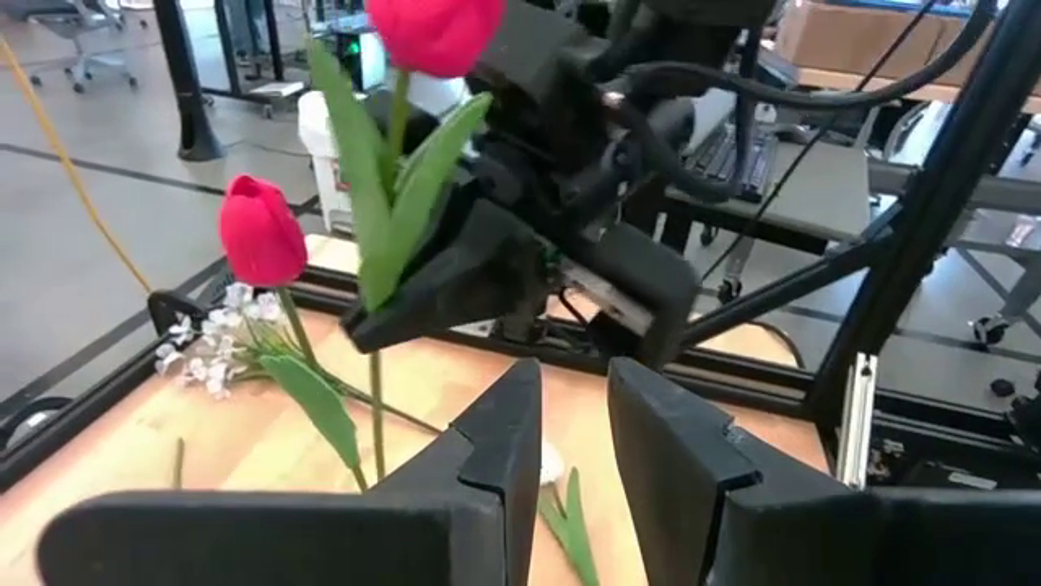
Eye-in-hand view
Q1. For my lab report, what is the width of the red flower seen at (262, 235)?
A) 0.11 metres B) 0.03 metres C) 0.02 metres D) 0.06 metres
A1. B)

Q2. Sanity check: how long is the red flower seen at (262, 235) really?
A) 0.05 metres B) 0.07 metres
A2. A)

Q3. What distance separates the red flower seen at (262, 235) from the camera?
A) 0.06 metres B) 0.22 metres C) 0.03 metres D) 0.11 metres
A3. B)

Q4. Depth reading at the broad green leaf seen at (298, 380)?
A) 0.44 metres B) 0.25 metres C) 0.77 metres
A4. B)

